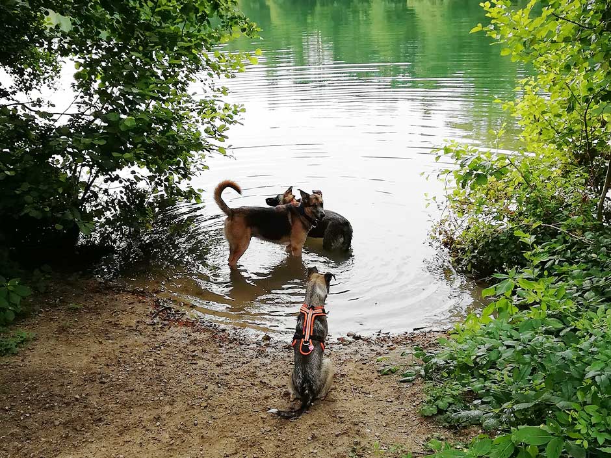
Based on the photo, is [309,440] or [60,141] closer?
[309,440]

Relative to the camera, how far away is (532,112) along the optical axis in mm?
6273

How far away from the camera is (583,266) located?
4188 mm

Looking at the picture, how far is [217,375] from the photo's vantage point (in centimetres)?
523

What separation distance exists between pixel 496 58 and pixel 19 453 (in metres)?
21.9

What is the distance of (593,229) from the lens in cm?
558

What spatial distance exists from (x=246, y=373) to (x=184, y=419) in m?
1.01

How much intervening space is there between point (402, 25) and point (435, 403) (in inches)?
1255

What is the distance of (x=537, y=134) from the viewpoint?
6.51 m

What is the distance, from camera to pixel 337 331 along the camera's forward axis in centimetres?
662

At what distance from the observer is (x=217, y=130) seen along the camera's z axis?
295 inches

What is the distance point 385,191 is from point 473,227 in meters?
3.87

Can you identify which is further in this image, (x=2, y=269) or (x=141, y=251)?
(x=141, y=251)

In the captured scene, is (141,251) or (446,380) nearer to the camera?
(446,380)

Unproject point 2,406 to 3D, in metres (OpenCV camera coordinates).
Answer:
(-2.76, 1.62, 4.43)

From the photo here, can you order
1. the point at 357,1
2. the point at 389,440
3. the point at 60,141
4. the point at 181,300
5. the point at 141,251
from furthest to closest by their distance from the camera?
the point at 357,1 > the point at 141,251 > the point at 181,300 > the point at 60,141 > the point at 389,440

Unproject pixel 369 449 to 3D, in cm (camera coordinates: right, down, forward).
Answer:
(50, 172, 379)

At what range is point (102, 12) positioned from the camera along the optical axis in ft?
21.1

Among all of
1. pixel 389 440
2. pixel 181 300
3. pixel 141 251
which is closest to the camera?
pixel 389 440

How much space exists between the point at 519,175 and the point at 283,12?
136 ft

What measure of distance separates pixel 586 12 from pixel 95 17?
5748 millimetres

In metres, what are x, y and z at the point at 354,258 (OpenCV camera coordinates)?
(0.87, 0.52, 8.66)

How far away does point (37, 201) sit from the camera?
605 cm
